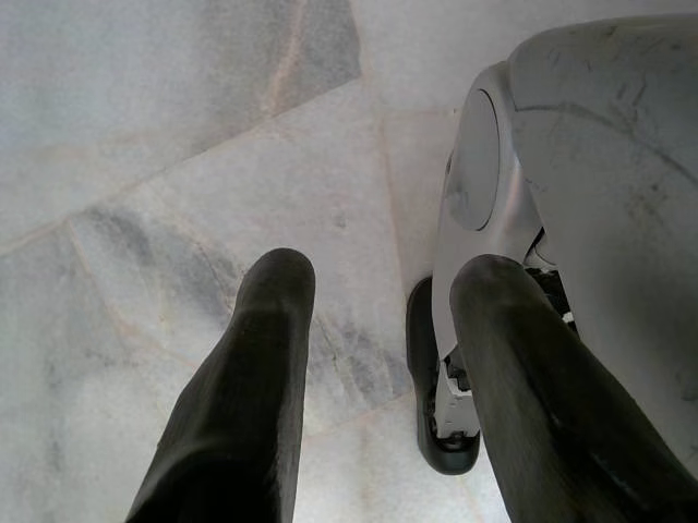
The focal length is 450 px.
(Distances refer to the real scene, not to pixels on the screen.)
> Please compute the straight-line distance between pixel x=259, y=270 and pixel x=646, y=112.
Pixel x=259, y=270 and pixel x=646, y=112 sit about 9.9 centimetres from each other.
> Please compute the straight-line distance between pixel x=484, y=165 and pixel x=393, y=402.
Pixel x=484, y=165 and pixel x=393, y=402 sit about 36.0 centimetres from each other.
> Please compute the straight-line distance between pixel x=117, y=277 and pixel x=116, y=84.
Pixel x=117, y=277 and pixel x=116, y=84 sit about 21.6 centimetres from each other.
